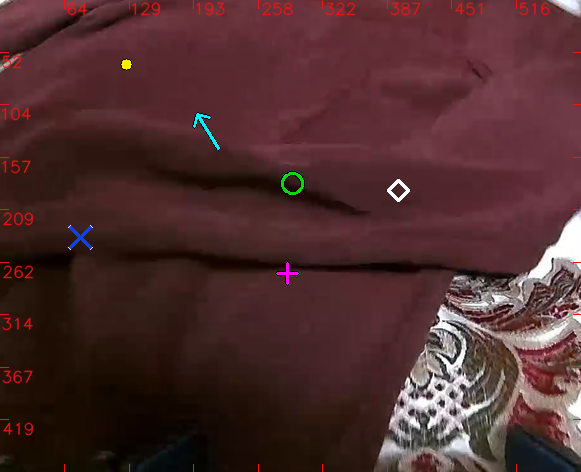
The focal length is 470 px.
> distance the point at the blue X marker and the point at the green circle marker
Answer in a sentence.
That's roughly 0.094 m.
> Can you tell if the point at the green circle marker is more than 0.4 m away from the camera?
no
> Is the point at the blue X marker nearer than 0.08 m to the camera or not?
no
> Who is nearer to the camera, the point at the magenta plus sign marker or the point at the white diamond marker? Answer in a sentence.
The point at the magenta plus sign marker is nearer.
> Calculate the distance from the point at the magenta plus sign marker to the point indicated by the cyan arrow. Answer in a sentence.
I get 0.140 m.
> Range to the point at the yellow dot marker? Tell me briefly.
Close to 0.299 m.
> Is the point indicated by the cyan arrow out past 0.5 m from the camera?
no
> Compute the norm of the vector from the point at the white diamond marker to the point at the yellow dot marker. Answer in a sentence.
They're about 0.211 m apart.
